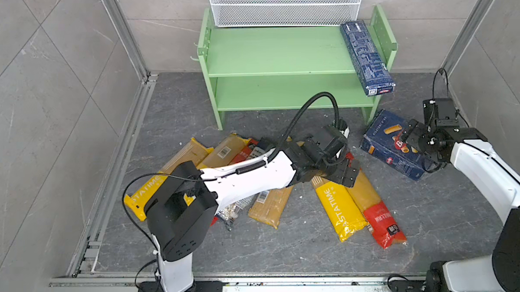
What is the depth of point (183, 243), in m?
0.466
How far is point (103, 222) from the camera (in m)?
0.887
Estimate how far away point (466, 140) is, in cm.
60.2
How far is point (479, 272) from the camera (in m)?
0.551
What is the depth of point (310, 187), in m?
0.931
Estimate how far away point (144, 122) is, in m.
1.089
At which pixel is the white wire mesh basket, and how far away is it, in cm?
(232, 3), 101.9 cm
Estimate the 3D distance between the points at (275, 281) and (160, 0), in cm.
89.6
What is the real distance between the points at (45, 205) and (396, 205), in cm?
90.5
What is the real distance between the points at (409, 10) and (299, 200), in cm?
71.8
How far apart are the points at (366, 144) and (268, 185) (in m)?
0.497
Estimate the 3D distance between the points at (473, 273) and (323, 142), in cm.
35.2
